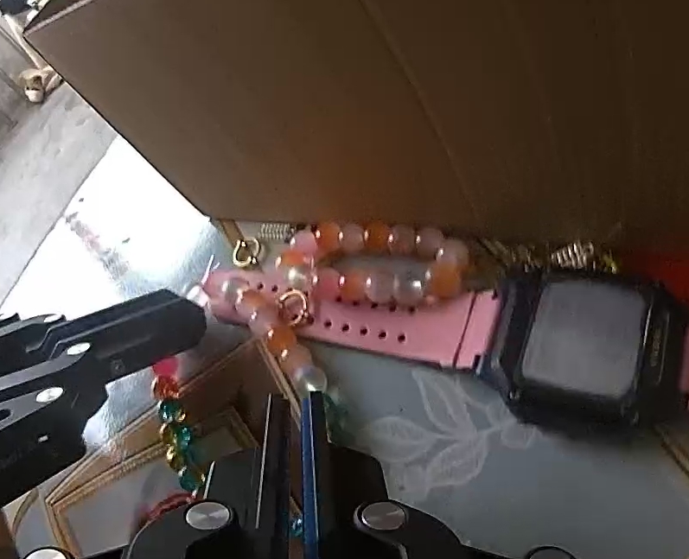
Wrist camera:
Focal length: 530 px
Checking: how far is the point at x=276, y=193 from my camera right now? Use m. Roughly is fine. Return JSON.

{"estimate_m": 0.19}

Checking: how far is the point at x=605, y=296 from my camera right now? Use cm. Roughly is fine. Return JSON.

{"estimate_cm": 13}

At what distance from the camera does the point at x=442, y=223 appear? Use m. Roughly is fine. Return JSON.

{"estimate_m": 0.17}

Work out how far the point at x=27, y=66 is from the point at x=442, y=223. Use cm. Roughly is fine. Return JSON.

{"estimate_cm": 246}

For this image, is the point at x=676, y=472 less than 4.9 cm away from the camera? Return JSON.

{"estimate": false}

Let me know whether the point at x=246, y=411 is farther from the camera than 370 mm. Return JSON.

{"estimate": false}

